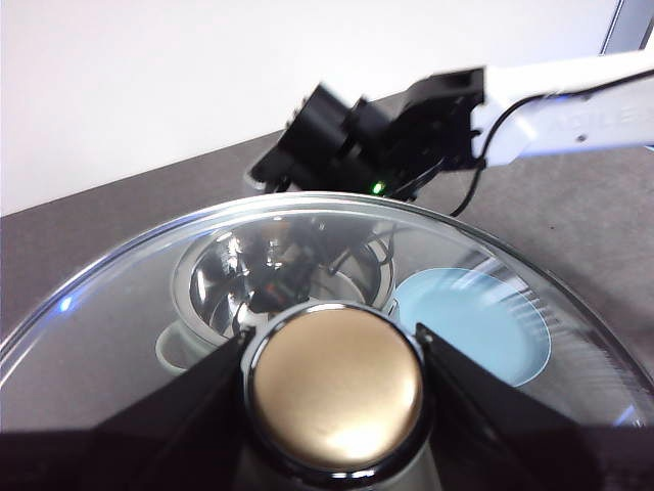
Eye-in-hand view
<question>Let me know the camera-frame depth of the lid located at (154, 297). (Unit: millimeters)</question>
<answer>191</answer>
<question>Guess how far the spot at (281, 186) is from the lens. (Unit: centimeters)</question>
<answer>41</answer>
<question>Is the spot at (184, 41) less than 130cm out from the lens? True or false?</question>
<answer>True</answer>
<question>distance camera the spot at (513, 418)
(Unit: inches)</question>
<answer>3</answer>
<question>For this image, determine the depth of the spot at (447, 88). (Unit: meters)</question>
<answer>0.35</answer>
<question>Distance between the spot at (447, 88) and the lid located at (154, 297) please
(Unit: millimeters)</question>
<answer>264</answer>
